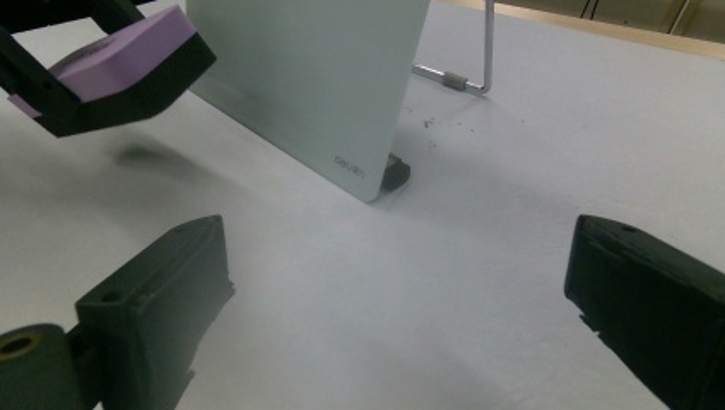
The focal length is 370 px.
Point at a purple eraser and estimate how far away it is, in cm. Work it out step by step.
Location: (105, 67)
Edge pixels: (67, 86), (190, 25)
Apparent size = √((190 − 67)² + (86 − 25)²) = 137 px
Real size ≈ 6.0 cm
Distance = focal length × real size ÷ apparent size = 370 × 6.0 ÷ 137 = 16.2 cm
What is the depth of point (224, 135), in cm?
25.2
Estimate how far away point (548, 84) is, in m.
0.292
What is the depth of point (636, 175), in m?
0.210
